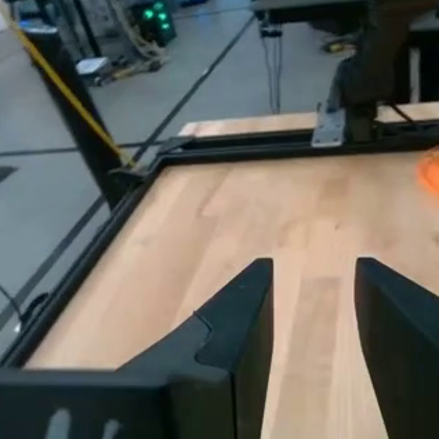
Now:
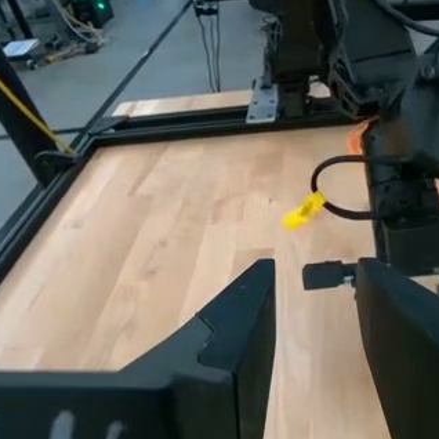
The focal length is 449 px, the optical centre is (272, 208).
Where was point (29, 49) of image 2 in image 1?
[98, 66]
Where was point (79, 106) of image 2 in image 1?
[141, 122]
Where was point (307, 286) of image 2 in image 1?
hidden
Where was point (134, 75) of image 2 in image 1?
[194, 92]
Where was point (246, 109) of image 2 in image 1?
[311, 133]
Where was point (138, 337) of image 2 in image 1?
hidden
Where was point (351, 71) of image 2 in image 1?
moved
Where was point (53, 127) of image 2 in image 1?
[117, 142]
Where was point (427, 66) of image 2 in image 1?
moved
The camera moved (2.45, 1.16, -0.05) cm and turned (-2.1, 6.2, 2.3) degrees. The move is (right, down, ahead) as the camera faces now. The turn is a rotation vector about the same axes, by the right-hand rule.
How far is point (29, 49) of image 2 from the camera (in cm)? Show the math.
In image 1: (98, 66)
Lens distortion: small
With the camera's turn undone = (98, 66) rotated by (2.1, -6.2, -2.3) degrees = (30, 48)
Disparity in x = 30 − 29 = 1 px, too small to triangulate
Estimated depth ≈ 411.4 cm
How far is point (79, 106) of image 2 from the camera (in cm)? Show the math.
In image 1: (141, 122)
Lens distortion: small
With the camera's turn undone = (141, 122) rotated by (2.1, -6.2, -2.3) degrees = (81, 108)
Disparity in x = 81 − 79 = 2 px, too small to triangulate
Estimated depth ≈ 325.6 cm
